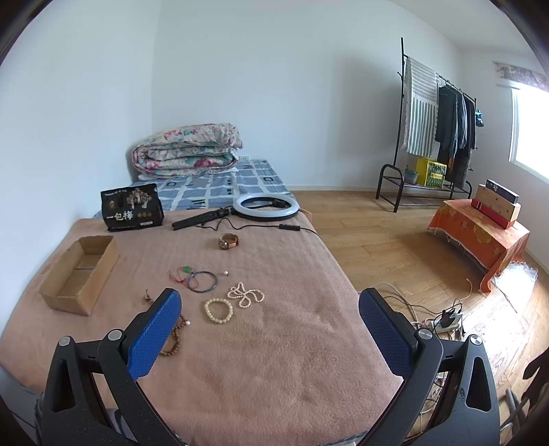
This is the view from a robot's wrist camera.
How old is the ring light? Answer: Can't tell from the photo
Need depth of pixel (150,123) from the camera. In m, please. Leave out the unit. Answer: 1.42
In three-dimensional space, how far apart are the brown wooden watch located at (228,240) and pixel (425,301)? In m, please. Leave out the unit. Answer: 0.92
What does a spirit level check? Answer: A spirit level checks whether a surface is perfectly horizontal or vertical.
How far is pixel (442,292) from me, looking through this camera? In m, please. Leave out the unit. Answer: 0.78
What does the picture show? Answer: A room seen past two black gripper fingers with blue pads, with bracelets, an open box and a ring light on a pinkish-brown covered surface, and a clothes rack in the background.
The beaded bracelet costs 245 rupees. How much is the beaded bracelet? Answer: The beaded bracelet costs 245 rupees.
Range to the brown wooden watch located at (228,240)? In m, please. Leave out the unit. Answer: 0.61
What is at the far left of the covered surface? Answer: An open cardboard box
